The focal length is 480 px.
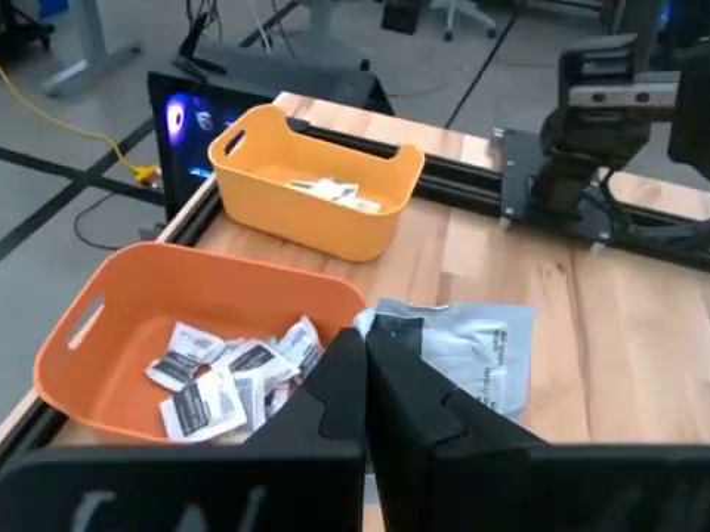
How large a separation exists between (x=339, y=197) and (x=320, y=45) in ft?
6.782

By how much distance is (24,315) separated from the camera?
4.363ft

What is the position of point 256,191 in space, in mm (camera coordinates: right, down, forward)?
(-97, -73, 465)

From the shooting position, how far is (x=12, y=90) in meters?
2.156

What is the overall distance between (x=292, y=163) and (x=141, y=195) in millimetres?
1415

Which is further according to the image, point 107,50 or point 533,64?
point 533,64

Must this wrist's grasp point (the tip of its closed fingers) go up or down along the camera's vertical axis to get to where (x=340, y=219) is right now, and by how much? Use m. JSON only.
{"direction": "up", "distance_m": 0.064}

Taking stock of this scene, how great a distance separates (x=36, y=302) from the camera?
1.369 metres

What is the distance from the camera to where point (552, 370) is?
1.432 feet

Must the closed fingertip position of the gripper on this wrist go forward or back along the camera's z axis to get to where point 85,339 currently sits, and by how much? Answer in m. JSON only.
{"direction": "forward", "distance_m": 0.214}

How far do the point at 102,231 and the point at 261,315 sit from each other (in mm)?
1473

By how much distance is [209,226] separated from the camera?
0.501 m

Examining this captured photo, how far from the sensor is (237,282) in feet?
1.241

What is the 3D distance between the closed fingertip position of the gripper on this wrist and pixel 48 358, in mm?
266

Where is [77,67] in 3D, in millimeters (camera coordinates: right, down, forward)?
(-1395, -1000, 2302)

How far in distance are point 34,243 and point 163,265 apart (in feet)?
4.887

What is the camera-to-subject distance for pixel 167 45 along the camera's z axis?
274.0 cm

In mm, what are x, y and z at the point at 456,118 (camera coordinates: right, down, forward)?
(537, -790, 2619)

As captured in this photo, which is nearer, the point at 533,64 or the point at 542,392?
the point at 542,392

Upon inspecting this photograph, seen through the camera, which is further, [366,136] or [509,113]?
[509,113]

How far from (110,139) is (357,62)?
157.7 cm

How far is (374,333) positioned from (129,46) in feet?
10.061

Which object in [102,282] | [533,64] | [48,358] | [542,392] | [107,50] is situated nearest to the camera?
[48,358]

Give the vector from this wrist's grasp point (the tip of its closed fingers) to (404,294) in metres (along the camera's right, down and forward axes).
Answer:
(0.045, 0.008, 0.365)

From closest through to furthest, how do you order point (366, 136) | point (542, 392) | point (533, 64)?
point (542, 392) < point (366, 136) < point (533, 64)

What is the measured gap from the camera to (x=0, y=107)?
206.7 cm

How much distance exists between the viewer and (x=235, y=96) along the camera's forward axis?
1.089 meters
